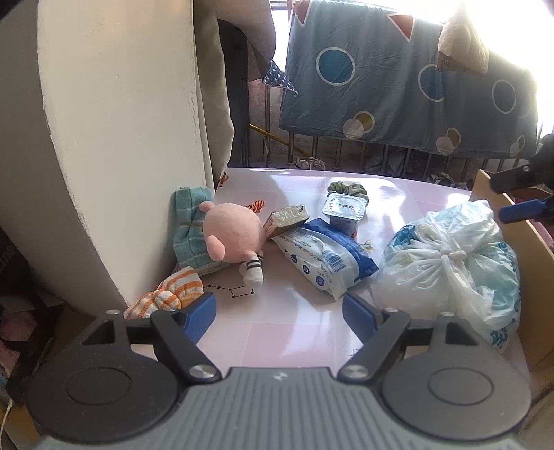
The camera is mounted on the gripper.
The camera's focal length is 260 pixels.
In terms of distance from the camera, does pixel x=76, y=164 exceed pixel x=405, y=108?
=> No
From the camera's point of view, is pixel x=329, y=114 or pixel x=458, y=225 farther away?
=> Pixel x=329, y=114
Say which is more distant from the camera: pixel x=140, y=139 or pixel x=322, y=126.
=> Pixel x=322, y=126
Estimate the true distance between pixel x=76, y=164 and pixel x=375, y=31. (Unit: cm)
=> 147.3 cm
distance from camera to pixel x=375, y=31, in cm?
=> 98.0 cm
